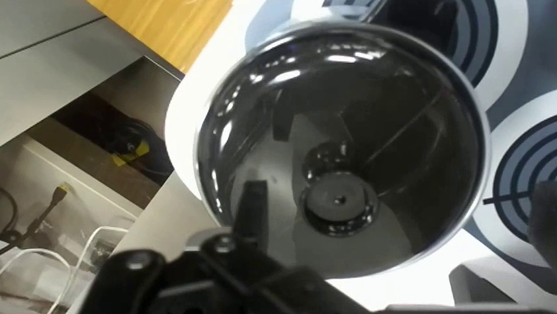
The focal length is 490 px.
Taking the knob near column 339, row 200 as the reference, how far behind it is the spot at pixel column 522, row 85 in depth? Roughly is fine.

6cm

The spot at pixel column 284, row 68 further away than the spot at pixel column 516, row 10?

No

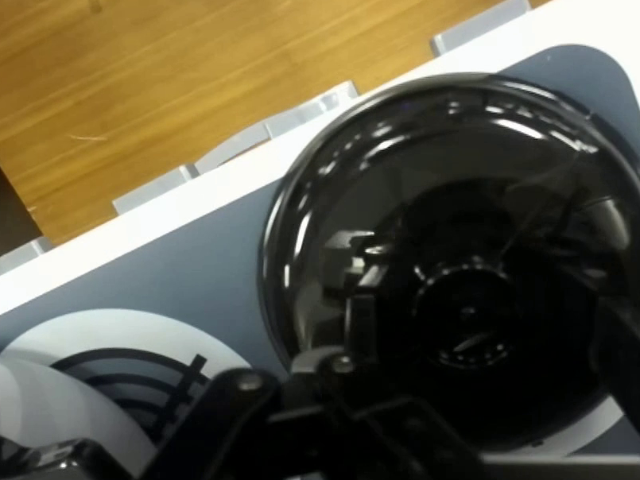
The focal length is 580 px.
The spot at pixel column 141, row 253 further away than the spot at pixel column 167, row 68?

No

